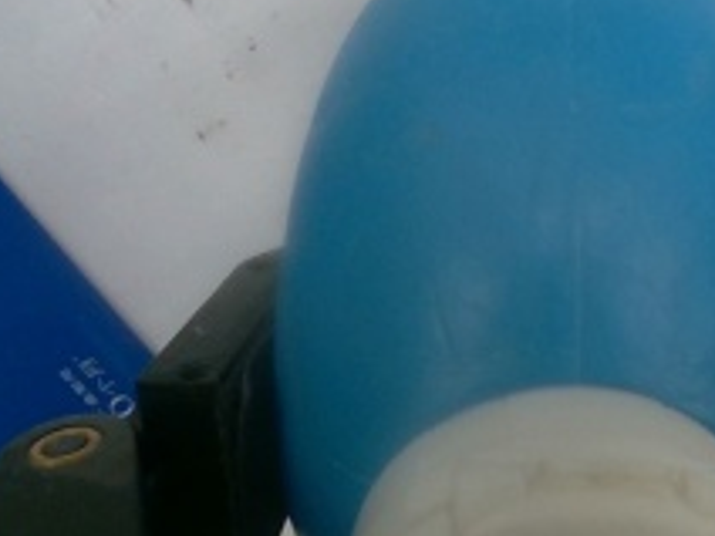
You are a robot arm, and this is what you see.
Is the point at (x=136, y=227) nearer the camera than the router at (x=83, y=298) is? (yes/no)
Router not found
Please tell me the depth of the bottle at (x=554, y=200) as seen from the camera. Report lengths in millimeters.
73 mm
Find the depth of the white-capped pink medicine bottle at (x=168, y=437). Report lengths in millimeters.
No white-capped pink medicine bottle in view
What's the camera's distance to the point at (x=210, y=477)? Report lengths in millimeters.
78 mm
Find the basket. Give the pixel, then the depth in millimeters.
Basket not found
